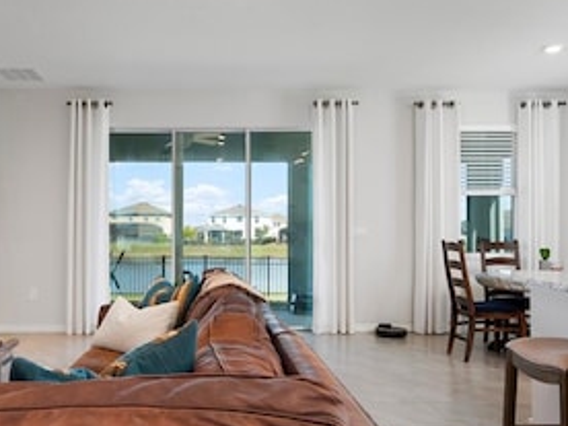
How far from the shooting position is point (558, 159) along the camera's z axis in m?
6.48

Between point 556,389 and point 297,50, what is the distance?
318 cm

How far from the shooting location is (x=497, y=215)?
6509 mm

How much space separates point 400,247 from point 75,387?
18.9ft

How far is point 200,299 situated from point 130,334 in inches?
23.0

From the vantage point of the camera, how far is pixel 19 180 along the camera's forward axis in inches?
229

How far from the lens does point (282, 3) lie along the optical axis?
3.84m

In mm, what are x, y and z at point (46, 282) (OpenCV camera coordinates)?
(-2550, 745, 5799)

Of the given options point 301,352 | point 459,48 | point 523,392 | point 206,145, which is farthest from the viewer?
point 206,145

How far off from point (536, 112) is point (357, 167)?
76.8 inches

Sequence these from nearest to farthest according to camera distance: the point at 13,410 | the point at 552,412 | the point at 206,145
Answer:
1. the point at 13,410
2. the point at 552,412
3. the point at 206,145

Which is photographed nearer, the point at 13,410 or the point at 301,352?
the point at 13,410

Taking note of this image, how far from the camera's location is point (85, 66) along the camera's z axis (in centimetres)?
507

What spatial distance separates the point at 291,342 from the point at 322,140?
4.63 metres

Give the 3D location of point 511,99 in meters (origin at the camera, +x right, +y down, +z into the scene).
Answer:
(2.37, -1.20, 6.51)

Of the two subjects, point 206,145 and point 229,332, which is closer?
point 229,332

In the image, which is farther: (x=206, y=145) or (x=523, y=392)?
(x=206, y=145)

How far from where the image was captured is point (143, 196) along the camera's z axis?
6.10m

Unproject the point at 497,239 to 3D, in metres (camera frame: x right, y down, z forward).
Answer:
(2.23, 0.30, 6.48)

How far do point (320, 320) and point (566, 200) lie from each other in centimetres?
299

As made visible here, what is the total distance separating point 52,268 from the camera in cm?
582

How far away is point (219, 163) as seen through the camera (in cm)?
620

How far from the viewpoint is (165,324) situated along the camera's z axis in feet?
8.59
